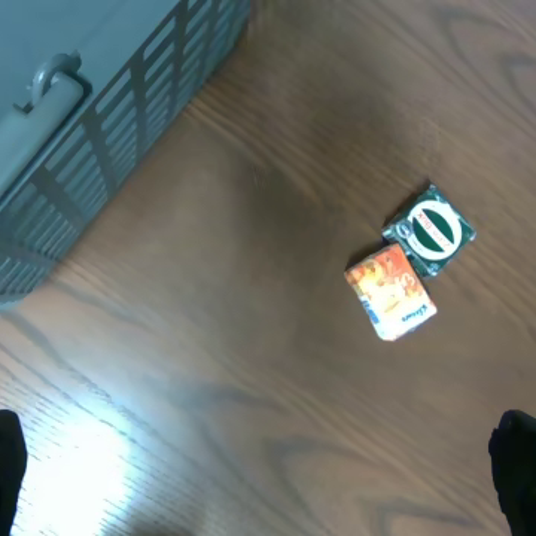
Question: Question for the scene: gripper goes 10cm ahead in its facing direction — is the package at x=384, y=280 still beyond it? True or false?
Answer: True.

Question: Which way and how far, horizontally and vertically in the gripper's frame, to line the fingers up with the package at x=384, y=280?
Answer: Right by 11.6cm / down by 12.6cm.

